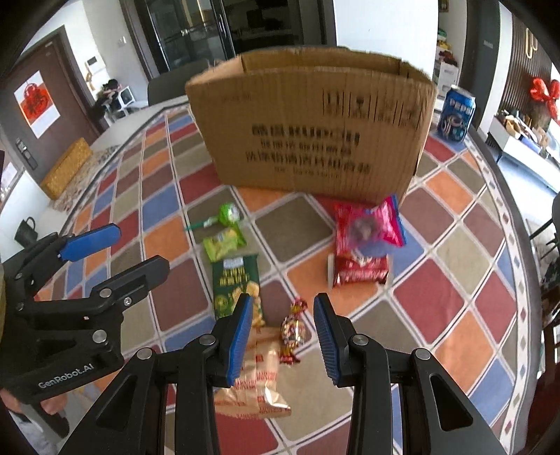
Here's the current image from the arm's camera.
dist the surface at (337, 131) to the surface at (174, 83) = 90.9cm.
the surface at (301, 329) / the surface at (365, 113) distance = 17.9cm.
farther from viewpoint the surface at (174, 83) vs the surface at (365, 113) = The surface at (174, 83).
the surface at (301, 329) observed depth = 16.2cm.
the surface at (337, 131) distance from viewpoint = 16.3cm.
which farther the surface at (317, 397) or the surface at (177, 189) = The surface at (177, 189).
